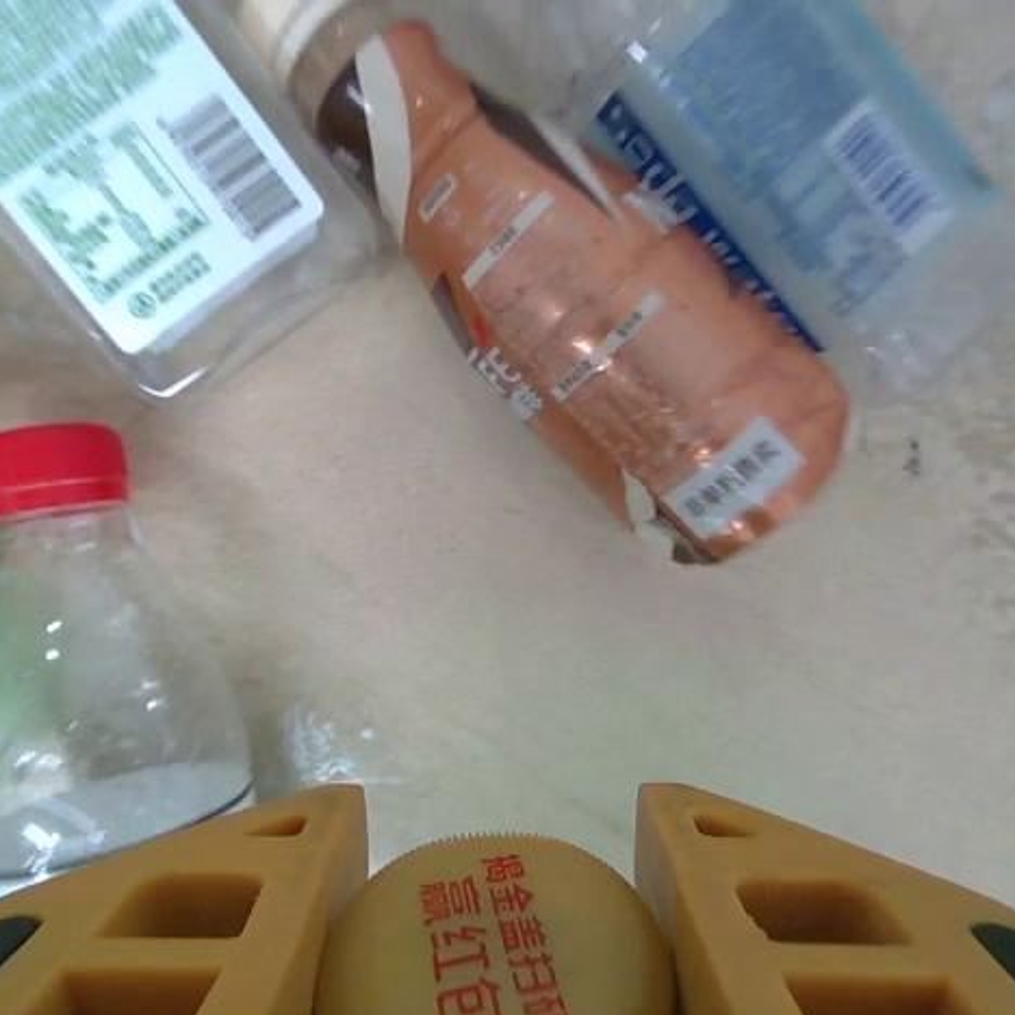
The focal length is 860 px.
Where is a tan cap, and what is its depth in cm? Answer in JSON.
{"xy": [499, 938], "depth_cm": 7.1}
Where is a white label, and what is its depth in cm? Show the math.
Pixel: (751, 471)
Endpoints: (686, 524), (786, 441)
Span in pixels = sqrt((786 - 686)**2 + (524 - 441)**2) = 130 px
Actual span ~ 2.7 cm
Depth = focal length * actual span / span in pixels = 860 * 2.7 / 130 = 17.9 cm
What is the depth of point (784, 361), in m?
0.180
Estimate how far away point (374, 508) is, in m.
0.229
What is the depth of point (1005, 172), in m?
0.247
